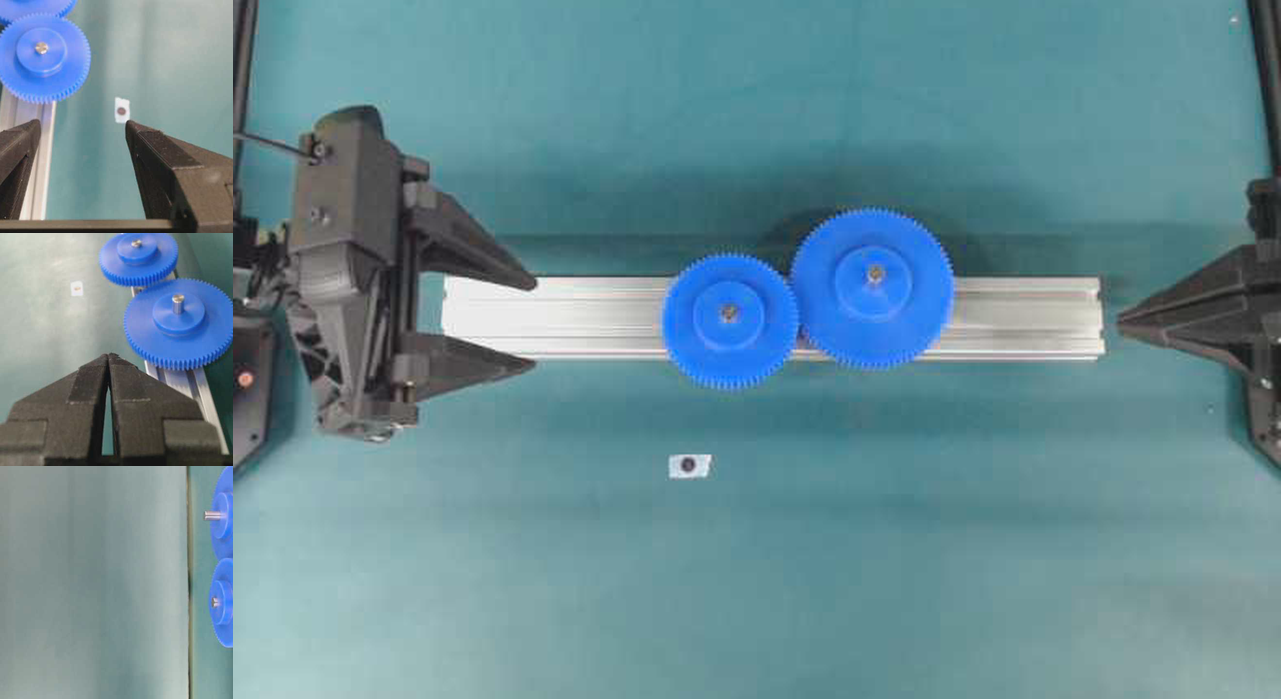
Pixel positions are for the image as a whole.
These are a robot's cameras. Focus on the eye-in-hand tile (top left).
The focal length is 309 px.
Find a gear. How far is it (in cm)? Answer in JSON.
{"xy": [43, 58], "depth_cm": 30.7}
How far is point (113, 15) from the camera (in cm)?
42.5
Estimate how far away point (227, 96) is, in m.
0.39
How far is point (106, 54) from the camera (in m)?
0.40
